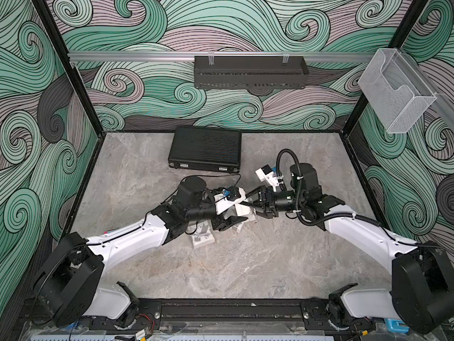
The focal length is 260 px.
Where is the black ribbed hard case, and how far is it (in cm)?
(209, 148), 116.7 cm
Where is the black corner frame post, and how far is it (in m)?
(97, 129), 1.237 m
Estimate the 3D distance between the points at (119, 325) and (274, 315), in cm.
43.4
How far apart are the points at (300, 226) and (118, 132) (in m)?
0.92
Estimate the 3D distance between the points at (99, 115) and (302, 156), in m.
0.94
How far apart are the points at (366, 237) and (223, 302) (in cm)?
47.3
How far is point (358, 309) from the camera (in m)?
0.60
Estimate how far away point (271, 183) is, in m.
0.75
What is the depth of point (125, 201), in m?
1.00
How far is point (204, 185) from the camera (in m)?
0.65
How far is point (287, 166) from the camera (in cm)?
110.7
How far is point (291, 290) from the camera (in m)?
0.80
